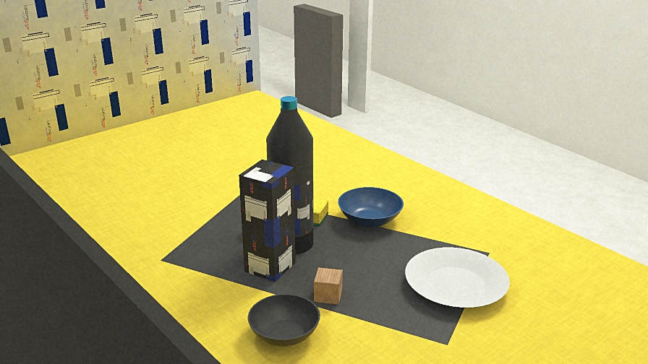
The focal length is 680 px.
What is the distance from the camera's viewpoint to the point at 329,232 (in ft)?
4.675

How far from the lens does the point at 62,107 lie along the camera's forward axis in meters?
1.795

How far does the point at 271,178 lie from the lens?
46.81 inches

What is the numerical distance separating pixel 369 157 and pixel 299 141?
53.0 cm

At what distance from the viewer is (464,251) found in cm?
132.6

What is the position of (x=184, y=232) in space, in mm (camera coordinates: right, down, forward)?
(-290, 106, 1423)

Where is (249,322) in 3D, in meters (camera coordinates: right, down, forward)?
(-0.120, 0.228, 1.108)

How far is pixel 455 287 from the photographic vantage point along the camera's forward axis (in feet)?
4.101

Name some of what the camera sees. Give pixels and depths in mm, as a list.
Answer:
- cube [327,285]: 1195 mm
- bowl [370,206]: 1509 mm
- box [267,219]: 1212 mm
- plate [457,277]: 1278 mm

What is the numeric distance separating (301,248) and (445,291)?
29.4 cm

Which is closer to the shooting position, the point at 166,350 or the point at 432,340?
the point at 166,350

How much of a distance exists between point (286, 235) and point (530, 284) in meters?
0.461

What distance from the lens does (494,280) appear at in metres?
1.258

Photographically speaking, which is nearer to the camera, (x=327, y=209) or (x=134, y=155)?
(x=327, y=209)

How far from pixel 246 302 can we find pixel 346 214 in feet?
1.024

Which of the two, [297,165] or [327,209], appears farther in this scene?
[327,209]

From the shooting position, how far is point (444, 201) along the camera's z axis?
1.549m

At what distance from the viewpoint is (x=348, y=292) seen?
1242 millimetres
